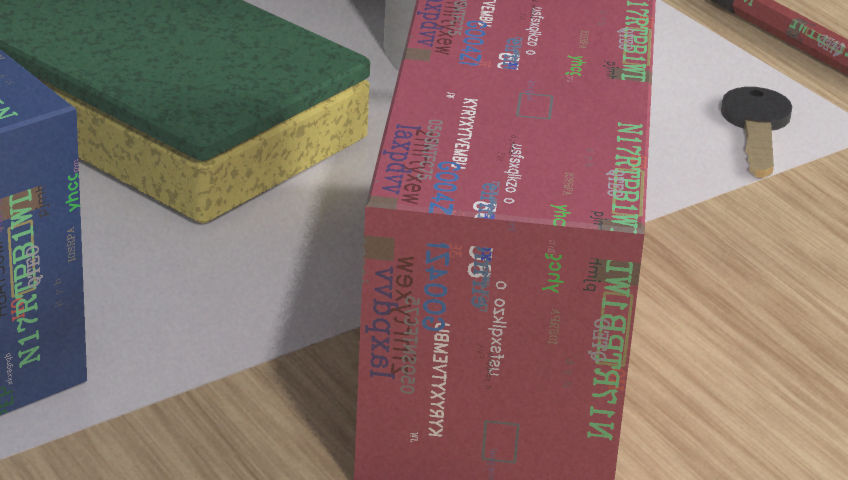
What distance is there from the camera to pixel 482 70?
0.523 m

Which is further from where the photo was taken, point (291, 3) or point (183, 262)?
point (291, 3)

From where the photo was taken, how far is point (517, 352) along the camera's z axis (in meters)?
0.488

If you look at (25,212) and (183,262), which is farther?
(183,262)

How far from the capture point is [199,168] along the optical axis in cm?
59.1

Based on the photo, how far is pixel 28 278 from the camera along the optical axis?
513 mm

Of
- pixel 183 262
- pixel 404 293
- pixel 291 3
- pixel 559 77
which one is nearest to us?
pixel 404 293

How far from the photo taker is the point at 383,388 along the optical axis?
19.56 inches

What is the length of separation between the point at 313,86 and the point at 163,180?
0.160 feet

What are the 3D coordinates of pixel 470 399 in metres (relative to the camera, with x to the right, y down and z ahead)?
(0.010, 0.035, 0.496)

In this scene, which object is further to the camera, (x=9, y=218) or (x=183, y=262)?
(x=183, y=262)

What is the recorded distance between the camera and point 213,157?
1.946 feet

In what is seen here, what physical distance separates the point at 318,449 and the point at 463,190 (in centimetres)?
8.2

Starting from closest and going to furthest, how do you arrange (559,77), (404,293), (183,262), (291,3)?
1. (404,293)
2. (559,77)
3. (183,262)
4. (291,3)

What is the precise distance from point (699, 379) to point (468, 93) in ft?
0.322

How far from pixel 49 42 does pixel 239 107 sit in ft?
0.209

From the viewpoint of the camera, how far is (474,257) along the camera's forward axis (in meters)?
0.476

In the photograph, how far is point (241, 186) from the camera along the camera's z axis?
0.605 meters

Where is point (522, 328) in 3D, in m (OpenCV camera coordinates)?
(0.021, 0.019, 0.484)

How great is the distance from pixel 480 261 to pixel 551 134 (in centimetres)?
4.0

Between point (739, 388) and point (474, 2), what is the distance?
0.377 ft

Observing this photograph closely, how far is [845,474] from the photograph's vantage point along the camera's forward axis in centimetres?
52.6

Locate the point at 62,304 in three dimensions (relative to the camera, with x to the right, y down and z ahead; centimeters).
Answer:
(-8.4, 1.5, 52.3)
